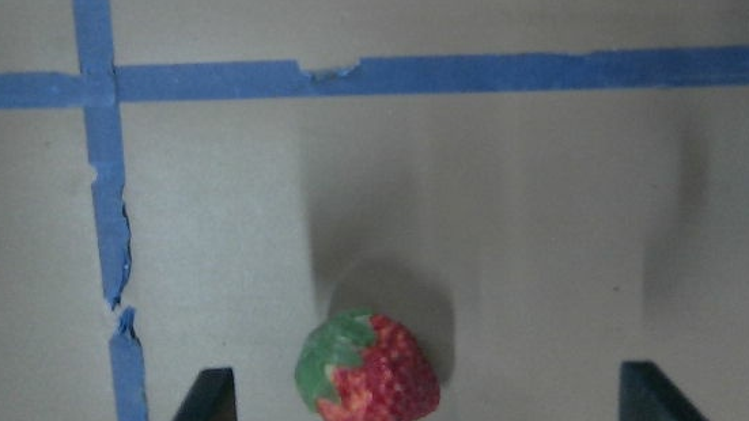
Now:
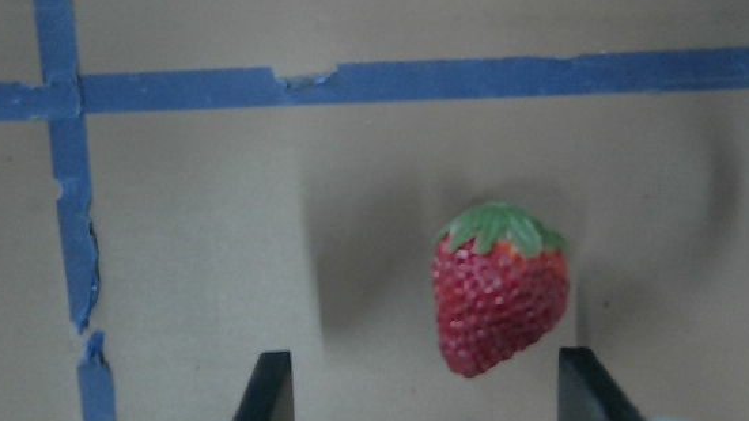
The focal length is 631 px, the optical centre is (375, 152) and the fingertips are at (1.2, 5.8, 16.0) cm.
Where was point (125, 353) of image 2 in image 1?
[155, 329]
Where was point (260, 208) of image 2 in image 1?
[285, 193]
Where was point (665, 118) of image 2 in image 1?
[671, 112]
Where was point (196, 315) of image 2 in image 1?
[223, 294]
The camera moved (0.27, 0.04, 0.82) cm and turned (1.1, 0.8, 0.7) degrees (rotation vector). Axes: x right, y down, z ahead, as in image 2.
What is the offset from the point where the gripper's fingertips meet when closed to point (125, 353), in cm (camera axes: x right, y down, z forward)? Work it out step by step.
Same point in image 1: (155, 329)
Lens distortion: small
Corrected for the turn = (155, 329) rotated by (-1.1, -0.8, -0.7) degrees = (146, 346)
Shift in x = 146 - 125 = 21 px
Pixels from centre = 146 - 375 = -229 px
Depth = (focal length * move right - pixels from centre * move ahead) / shift = (631 * 0.27 - (-229) * 0.82) / 21 = (170.37 - (-187.78)) / 21 = 358.15 / 21 = 17.1 cm
Right of the camera = (x - centre x) * depth / focal length = (125 - 375) * 17.1 / 631 = -6.8 cm
Down from the camera = (y - centre y) * depth / focal length = (353 - 152) * 17.1 / 631 = 5.4 cm
Offset = (right, down, depth) - fingertips = (-6.8, 5.4, 17.1) - (1.2, 5.8, 16.0) = (-8.0, -0.4, 1.1) cm
Between the fingers? no
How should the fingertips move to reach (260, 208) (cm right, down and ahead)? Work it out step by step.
Same point in image 1: (285, 193)
Lens distortion: small
Corrected for the turn = (285, 193) rotated by (-1.1, -0.8, -0.7) degrees = (276, 206)
Shift in x = 276 - 260 = 16 px
Pixels from centre = 276 - 375 = -99 px
Depth = (focal length * move right - pixels from centre * move ahead) / shift = (631 * 0.27 - (-99) * 0.82) / 16 = (170.37 - (-81.18)) / 16 = 251.55 / 16 = 15.7 cm
Right of the camera = (x - centre x) * depth / focal length = (260 - 375) * 15.7 / 631 = -2.9 cm
Down from the camera = (y - centre y) * depth / focal length = (208 - 152) * 15.7 / 631 = 1.4 cm
Offset = (right, down, depth) - fingertips = (-2.9, 1.4, 15.7) - (1.2, 5.8, 16.0) = (-4.1, -4.4, -0.3) cm
Between the fingers? no
